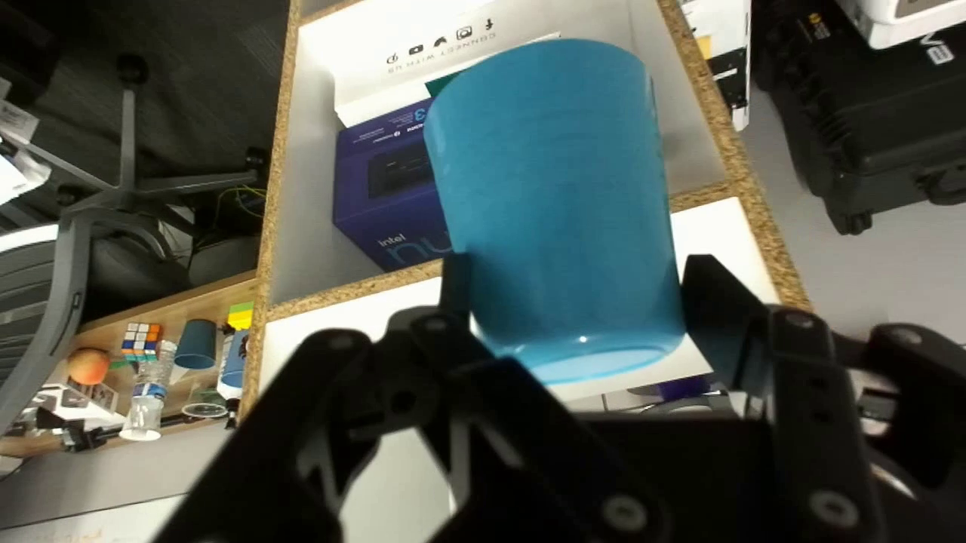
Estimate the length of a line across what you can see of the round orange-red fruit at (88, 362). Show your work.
Real size ≈ 7.0 cm
Opposite edges: (86, 384), (90, 348)
Size in pixels = √((90 - 86)² + (384 - 348)²) = 36 px
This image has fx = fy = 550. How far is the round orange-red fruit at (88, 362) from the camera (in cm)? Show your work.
Depth = focal length × real size / size in pixels = 550 × 7.0 / 36 = 106.9 cm
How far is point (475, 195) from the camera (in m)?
0.158
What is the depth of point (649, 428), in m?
0.093
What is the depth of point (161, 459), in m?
1.527
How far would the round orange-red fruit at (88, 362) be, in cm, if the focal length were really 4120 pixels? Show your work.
Depth = focal length × real size / size in pixels = 4120 × 7.0 / 36 = 801.1 cm
